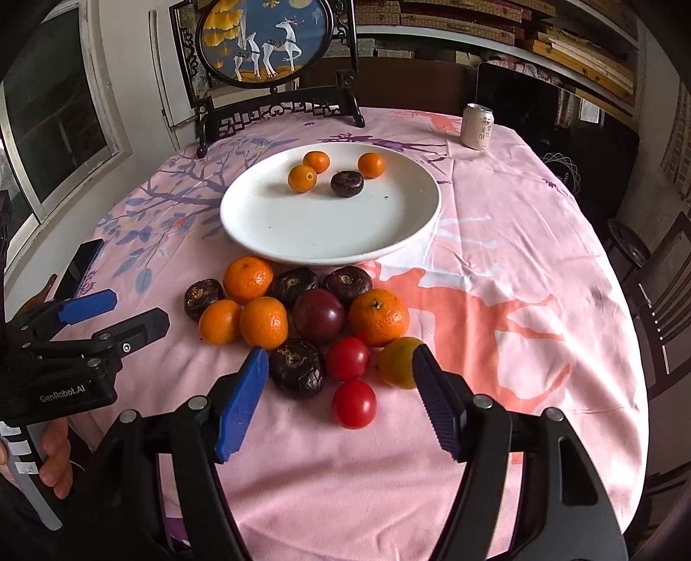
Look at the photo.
Does the plum at 318,318 fall short of being as close to the camera as the drink can at 478,126?
no
A robot reported the drink can at 478,126 as the less distant object compared with the plum at 318,318. Was that report accurate?
no
Would a small pan to the right move the drink can at 478,126 closer to the edge of the picture?
no
Suppose someone at the camera is told the plum at 318,318 is leftward of the drink can at 478,126. Were they told the truth?
yes
